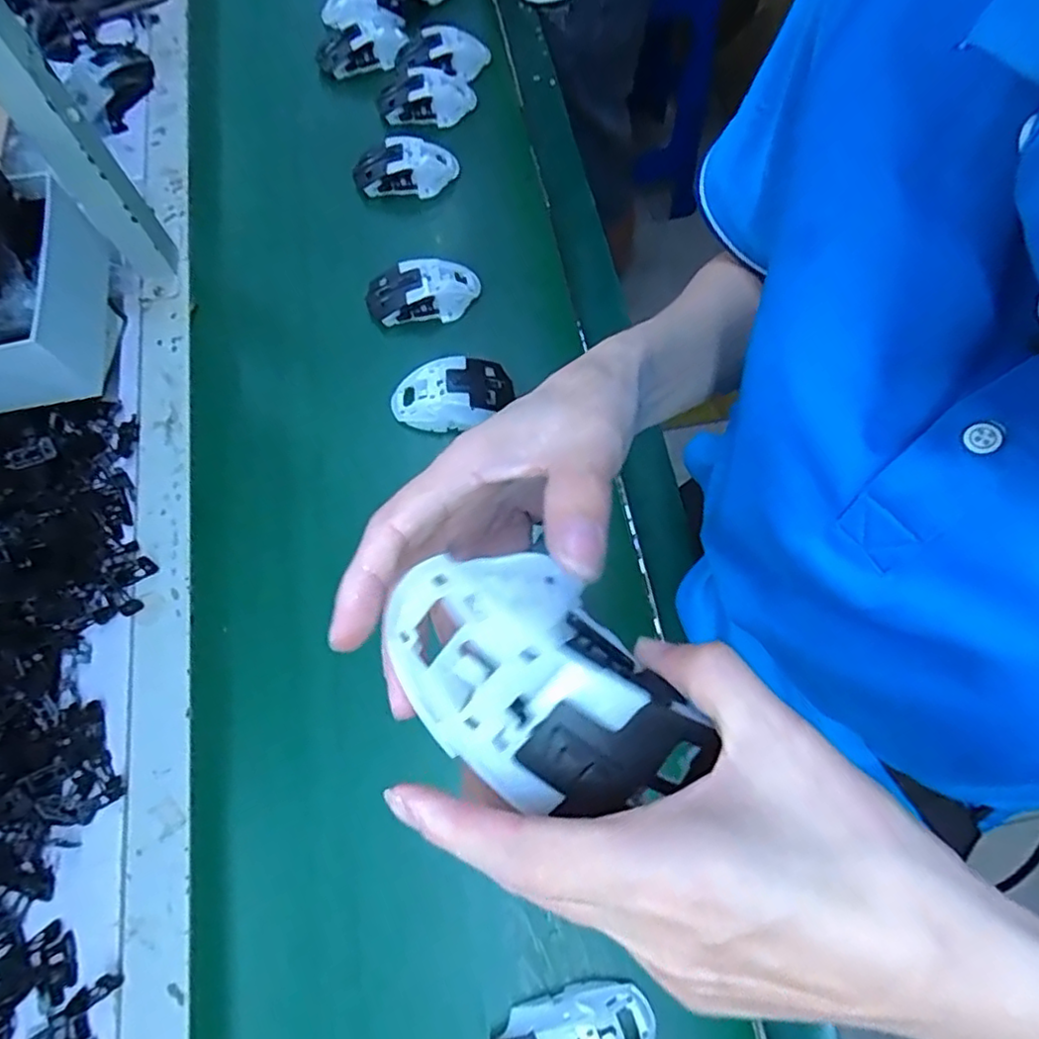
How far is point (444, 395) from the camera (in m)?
0.605
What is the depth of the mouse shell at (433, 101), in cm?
75.1
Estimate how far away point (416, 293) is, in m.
0.643
